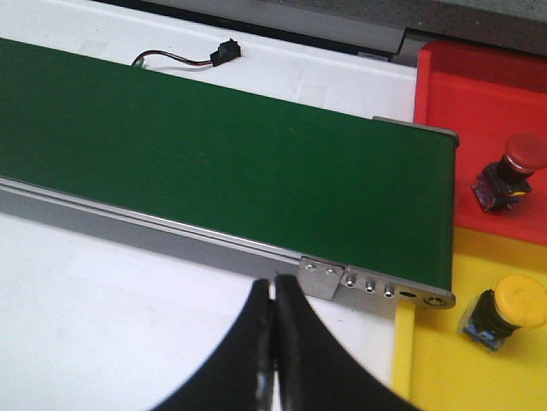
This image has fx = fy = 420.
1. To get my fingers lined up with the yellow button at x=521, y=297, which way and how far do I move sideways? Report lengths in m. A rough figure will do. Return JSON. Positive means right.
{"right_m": 0.17}
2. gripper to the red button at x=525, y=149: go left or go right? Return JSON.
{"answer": "right"}
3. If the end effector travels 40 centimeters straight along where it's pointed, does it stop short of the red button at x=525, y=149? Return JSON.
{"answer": false}
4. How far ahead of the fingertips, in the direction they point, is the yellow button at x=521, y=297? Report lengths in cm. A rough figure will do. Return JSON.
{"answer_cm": 15}
